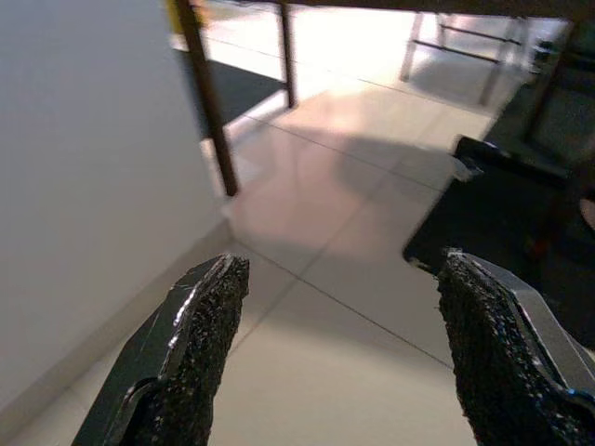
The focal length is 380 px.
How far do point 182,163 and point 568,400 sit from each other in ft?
2.879

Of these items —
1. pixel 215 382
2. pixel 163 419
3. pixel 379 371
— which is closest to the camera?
pixel 163 419

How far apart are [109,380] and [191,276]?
0.030 m

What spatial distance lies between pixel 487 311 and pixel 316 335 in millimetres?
839

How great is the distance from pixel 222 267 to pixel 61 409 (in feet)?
3.185

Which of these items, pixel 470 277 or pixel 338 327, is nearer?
pixel 470 277

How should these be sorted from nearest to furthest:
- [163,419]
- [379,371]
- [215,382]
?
1. [163,419]
2. [215,382]
3. [379,371]

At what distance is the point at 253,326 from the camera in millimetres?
910

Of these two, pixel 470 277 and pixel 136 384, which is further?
pixel 470 277

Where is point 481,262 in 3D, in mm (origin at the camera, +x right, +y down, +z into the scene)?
(46, 10, 96)

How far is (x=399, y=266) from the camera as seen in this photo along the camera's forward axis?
1002mm

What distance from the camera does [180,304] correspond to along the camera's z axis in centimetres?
8.0

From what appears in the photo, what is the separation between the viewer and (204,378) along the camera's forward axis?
79mm

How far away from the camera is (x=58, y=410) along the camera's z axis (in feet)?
2.714

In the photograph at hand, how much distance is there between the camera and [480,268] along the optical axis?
3.64 inches

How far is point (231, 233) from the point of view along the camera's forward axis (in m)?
1.122

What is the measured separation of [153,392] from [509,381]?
6.4cm

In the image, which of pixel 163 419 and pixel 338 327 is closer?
pixel 163 419

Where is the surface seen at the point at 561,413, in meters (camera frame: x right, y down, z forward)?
(0.042, 0.031, 0.061)

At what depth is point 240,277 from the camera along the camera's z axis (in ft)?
0.346

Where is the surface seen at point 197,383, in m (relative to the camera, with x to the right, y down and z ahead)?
(-0.021, 0.032, 0.076)

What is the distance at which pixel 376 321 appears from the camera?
89.4 cm

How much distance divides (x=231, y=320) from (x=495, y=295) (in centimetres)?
6.4
